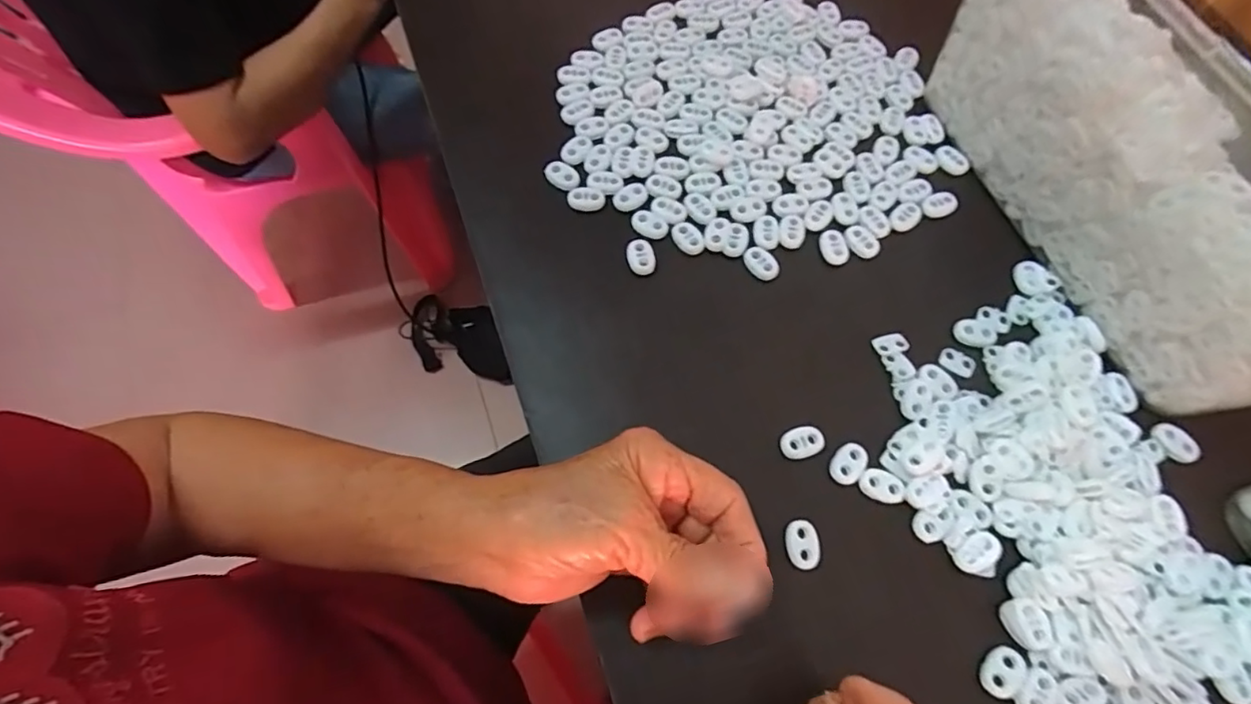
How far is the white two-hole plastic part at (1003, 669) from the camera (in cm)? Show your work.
Opposite edges: (1003, 645), (1003, 699)
True span ≈ 2.5 cm
Span in pixels = 699 − 645 = 54 px
Focal length ≈ 590 px
Distance from the camera = focal length × true span ÷ span in pixels = 590 × 2.5 ÷ 54 = 27.3 cm
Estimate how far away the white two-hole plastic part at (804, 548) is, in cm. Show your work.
Opposite edges: (797, 519), (809, 570)
True span ≈ 2.6 cm
Span in pixels = √((809 − 797)² + (570 − 519)²) = 52 px
Distance from the camera = focal length × true span ÷ span in pixels = 590 × 2.6 ÷ 52 = 29.5 cm
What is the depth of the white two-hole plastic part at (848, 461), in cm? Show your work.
Opposite edges: (848, 442), (848, 485)
True span ≈ 2.2 cm
Span in pixels = 485 − 442 = 43 px
Distance from the camera = focal length × true span ÷ span in pixels = 590 × 2.2 ÷ 43 = 30.2 cm
